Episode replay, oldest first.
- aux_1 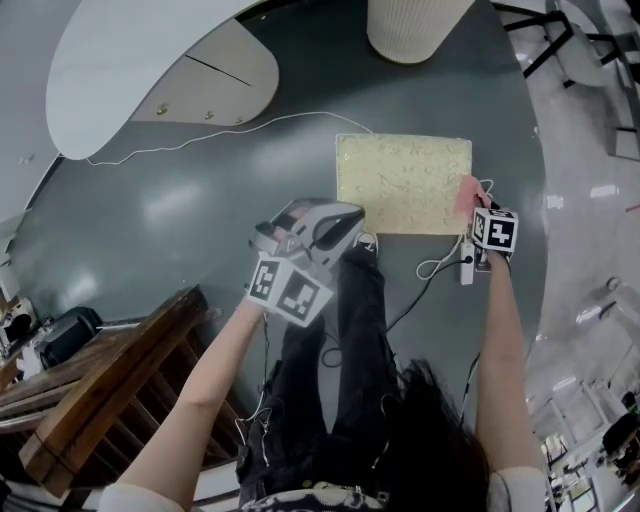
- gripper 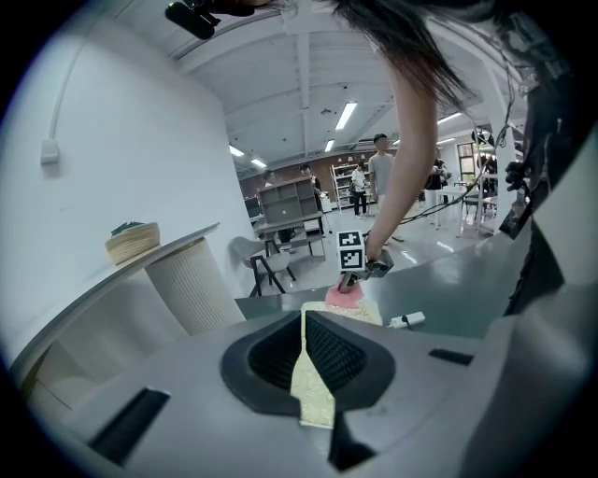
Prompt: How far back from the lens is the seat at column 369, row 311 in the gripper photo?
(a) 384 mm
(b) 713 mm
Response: a

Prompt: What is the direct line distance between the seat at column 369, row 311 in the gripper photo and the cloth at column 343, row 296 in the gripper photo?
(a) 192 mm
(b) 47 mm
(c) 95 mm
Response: c

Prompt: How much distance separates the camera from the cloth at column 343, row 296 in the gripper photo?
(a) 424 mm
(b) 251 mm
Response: a

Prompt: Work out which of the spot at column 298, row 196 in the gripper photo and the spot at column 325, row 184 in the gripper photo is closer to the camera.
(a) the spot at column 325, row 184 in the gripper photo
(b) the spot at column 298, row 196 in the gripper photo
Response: b

